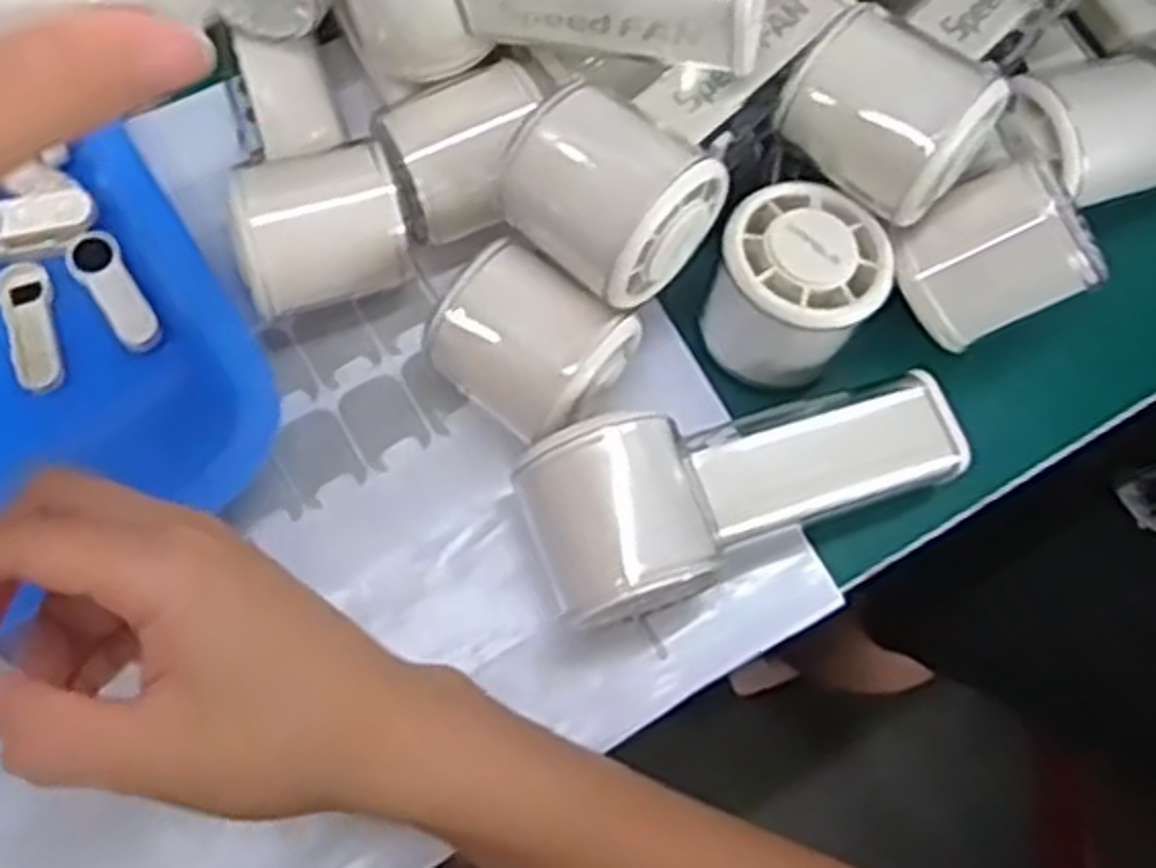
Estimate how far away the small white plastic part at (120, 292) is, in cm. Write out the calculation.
Endpoints: (81, 236), (147, 352)
Real size: about 4.9 cm
Size in the image = sqrt((147 - 81)^2 + (352 - 236)^2) = 133 px
Focal length: about 1150 px
Depth = focal length * real size / size in the image = 1150 * 4.9 / 133 = 42.4 cm
